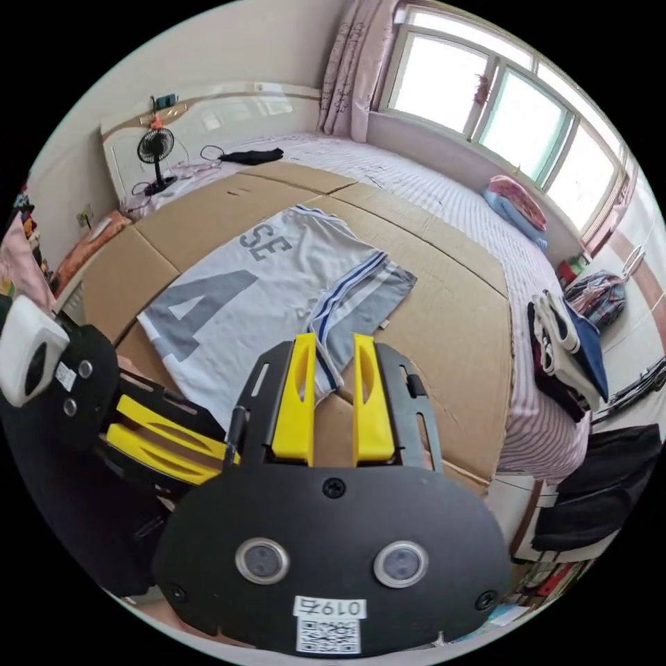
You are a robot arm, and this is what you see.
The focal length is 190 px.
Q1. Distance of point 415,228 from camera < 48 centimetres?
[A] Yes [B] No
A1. B

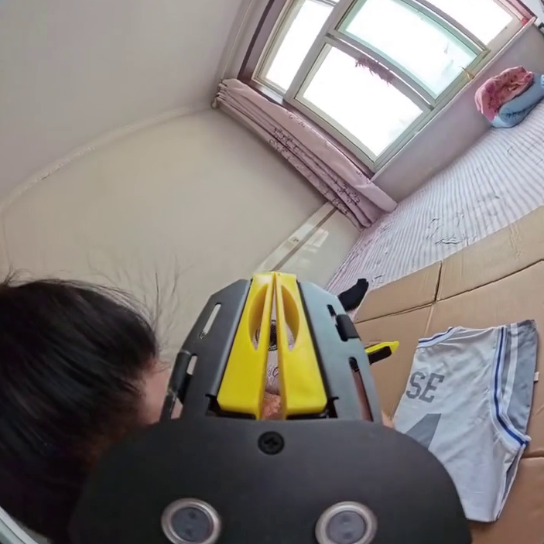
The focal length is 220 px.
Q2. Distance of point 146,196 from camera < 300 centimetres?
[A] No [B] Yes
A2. B

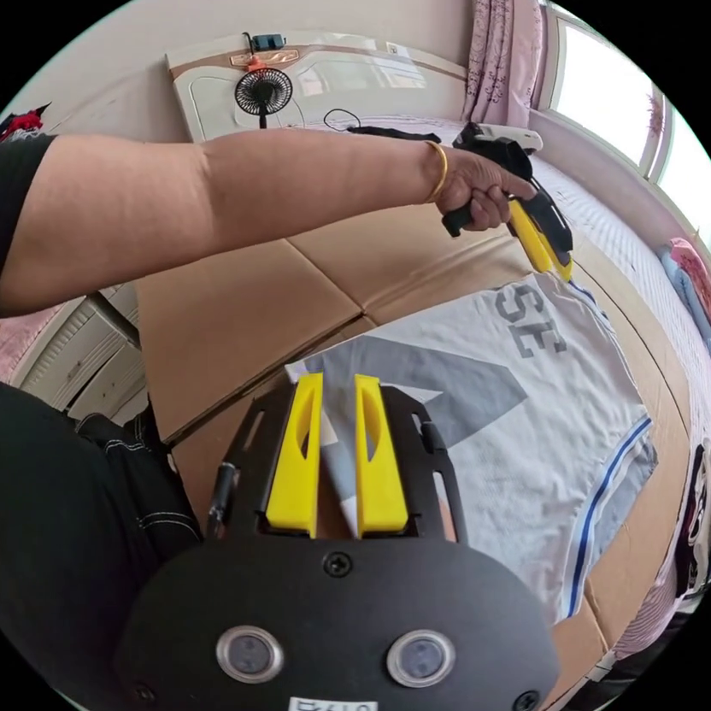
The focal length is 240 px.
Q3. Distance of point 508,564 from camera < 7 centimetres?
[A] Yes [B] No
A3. B

